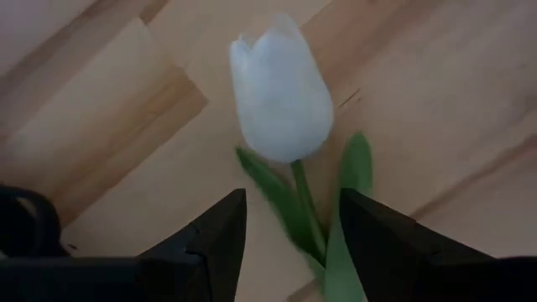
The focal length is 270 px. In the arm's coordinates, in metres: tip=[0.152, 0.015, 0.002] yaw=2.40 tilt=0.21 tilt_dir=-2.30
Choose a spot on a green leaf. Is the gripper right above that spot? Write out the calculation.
Green leaf: pixel (277, 191)
Going straight down, the gripper lands at: (293, 192)
Error right in the image ≈ -0.007 m
Error up in the image ≈ 0.000 m
Image right, in the arm's axes = (cos(yaw), sin(yaw)) = (cos(2.40), sin(2.40)) = (-0.737, 0.675)
Image up, in the arm's axes = (-sin(yaw), cos(yaw)) = (-0.675, -0.737)
Move = error right × image right + error up × image up = -0.007 × (-0.737, 0.675) + 0.000 × (-0.675, -0.737) = (0.005, -0.005) m
New position = tip + move = (0.152, 0.015) + (0.005, -0.005) = (0.157, 0.010) m
Length of the move = √(0.005² + (-0.005)²) = 0.007 m
Lined up (within 0.02 m)? 0.007 < 0.02, so yes
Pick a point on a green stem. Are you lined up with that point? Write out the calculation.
Green stem: pixel (297, 167)
Going straight down, the gripper lands at: (293, 192)
Error right in the image ≈ 0.002 m
Error up in the image ≈ 0.011 m
Image right, in the arm's axes = (cos(yaw), sin(yaw)) = (cos(2.40), sin(2.40)) = (-0.737, 0.675)
Image up, in the arm's axes = (-sin(yaw), cos(yaw)) = (-0.675, -0.737)
Move = error right × image right + error up × image up = 0.002 × (-0.737, 0.675) + 0.011 × (-0.675, -0.737) = (-0.009, -0.007) m
New position = tip + move = (0.152, 0.015) + (-0.009, -0.007) = (0.143, 0.008) m
Length of the move = √((-0.009)² + (-0.007)²) = 0.011 m
Lined up (within 0.02 m)? 0.011 < 0.02, so yes
